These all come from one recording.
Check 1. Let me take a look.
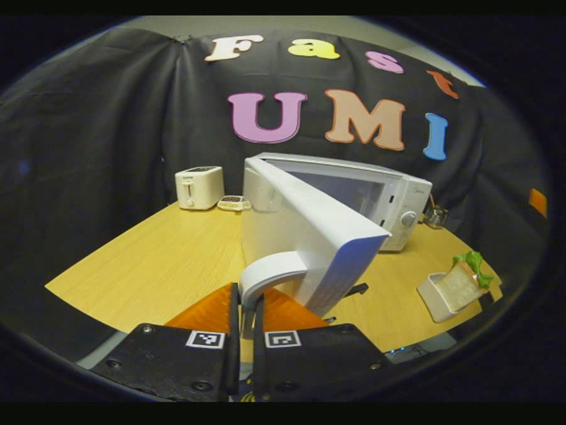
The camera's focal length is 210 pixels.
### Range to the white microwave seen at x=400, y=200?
39.8 centimeters

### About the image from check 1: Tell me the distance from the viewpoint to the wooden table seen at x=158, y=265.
33.2 centimeters

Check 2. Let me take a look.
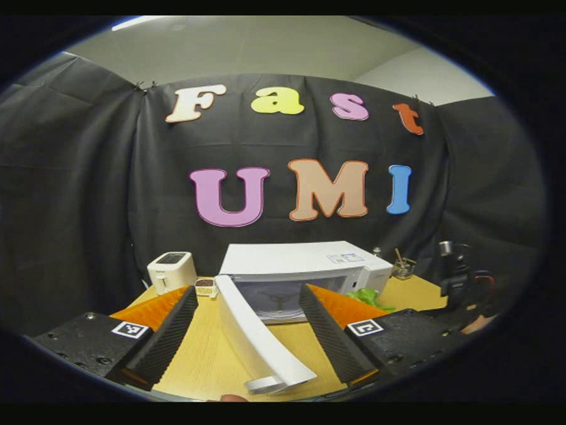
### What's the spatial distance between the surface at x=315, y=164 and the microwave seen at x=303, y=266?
47.5 centimeters

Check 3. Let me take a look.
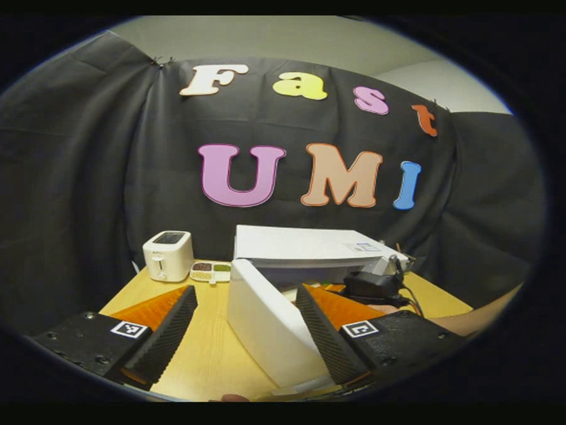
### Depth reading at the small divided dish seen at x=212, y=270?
64.8 centimeters

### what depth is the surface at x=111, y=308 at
33.0 centimeters

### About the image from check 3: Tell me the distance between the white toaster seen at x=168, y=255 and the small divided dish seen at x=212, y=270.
19.8 centimeters

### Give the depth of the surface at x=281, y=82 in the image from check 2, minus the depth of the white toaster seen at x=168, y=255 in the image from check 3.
22.3 centimeters

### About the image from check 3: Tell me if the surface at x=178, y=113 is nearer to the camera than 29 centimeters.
no

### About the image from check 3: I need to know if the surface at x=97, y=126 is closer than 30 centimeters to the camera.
no

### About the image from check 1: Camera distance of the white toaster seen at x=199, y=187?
60.6 centimeters

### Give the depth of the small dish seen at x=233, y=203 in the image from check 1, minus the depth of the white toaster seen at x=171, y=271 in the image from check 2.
13.0 centimeters

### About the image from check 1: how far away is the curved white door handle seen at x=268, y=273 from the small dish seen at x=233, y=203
57.7 centimeters

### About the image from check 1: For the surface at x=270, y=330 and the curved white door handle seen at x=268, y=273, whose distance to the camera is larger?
the curved white door handle seen at x=268, y=273

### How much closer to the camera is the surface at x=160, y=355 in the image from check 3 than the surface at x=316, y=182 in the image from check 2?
71.9 centimeters

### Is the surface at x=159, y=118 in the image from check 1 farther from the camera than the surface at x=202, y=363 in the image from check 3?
yes

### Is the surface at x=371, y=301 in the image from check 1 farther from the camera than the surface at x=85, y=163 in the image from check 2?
no

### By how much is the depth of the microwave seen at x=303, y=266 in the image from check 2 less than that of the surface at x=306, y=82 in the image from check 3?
18.8 centimeters

